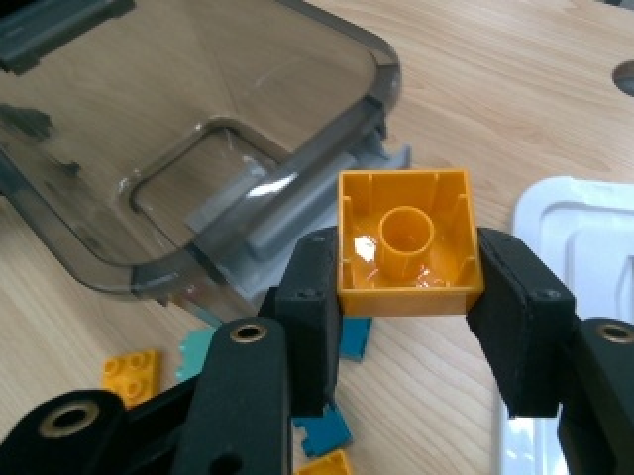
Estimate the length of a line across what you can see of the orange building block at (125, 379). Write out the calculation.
Real size ≈ 3.4 cm
Endpoints: (102, 379), (159, 379)
Apparent size = 159 - 102 = 57 px
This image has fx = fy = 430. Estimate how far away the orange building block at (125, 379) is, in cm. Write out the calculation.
Distance from the camera = focal length * real size / apparent size = 430 * 3.4 / 57 = 25.6 cm
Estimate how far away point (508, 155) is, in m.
0.321
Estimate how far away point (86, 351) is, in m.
0.276
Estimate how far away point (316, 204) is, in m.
0.181
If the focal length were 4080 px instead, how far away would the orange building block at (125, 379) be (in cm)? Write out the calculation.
Distance from the camera = focal length * real size / apparent size = 4080 * 3.4 / 57 = 243.4 cm
